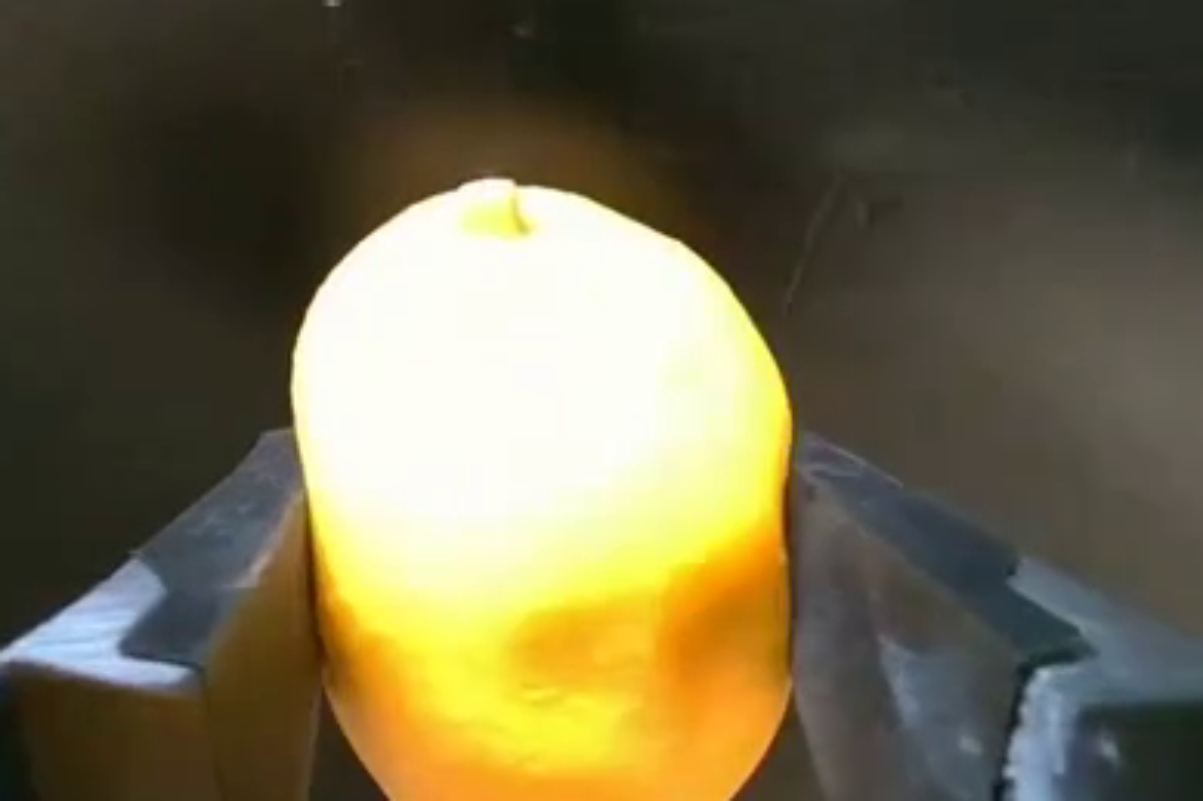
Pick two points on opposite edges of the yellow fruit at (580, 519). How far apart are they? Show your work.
Real size ≈ 4.3 cm
Opposite edges: (313, 519), (780, 519)
Size in the image = 780 - 313 = 467 px
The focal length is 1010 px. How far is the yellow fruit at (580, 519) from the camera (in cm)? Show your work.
Distance from the camera = focal length * real size / size in the image = 1010 * 4.3 / 467 = 9.3 cm
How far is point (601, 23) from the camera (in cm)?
12.0
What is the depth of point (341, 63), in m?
0.122
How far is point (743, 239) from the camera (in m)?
0.130
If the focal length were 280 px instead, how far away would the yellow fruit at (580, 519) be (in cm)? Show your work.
Distance from the camera = focal length * real size / size in the image = 280 * 4.3 / 467 = 2.6 cm
